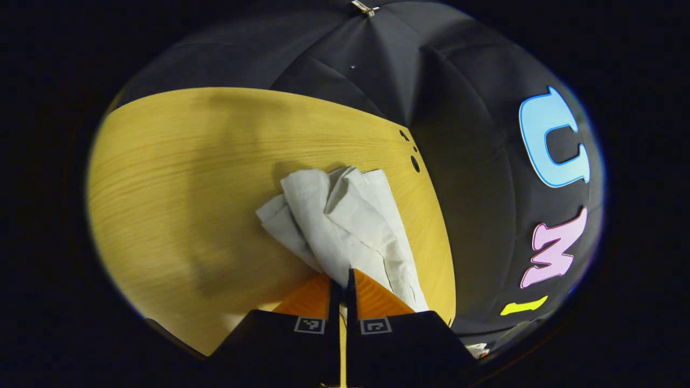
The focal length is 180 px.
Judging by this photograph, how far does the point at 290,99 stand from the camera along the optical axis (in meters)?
0.18

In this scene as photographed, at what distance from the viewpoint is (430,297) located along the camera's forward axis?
0.33m

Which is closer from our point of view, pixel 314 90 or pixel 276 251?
pixel 276 251

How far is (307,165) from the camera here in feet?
0.57

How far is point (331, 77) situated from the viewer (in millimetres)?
481

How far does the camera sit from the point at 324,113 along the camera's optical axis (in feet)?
0.74

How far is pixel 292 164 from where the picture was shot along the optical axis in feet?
0.52

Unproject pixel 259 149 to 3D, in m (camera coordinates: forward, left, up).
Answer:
(0.134, 0.077, 0.049)

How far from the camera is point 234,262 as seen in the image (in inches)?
3.66

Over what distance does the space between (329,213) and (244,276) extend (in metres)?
0.09

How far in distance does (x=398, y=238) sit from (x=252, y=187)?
0.23m

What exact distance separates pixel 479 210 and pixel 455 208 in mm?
102

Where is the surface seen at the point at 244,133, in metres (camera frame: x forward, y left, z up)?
(0.125, 0.090, 0.064)

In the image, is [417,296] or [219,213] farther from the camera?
[417,296]

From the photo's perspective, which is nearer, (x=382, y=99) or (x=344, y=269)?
(x=344, y=269)

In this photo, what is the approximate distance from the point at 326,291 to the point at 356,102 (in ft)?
2.33

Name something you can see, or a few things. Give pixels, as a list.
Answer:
- wooden table (178,178)

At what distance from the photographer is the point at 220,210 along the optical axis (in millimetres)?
97
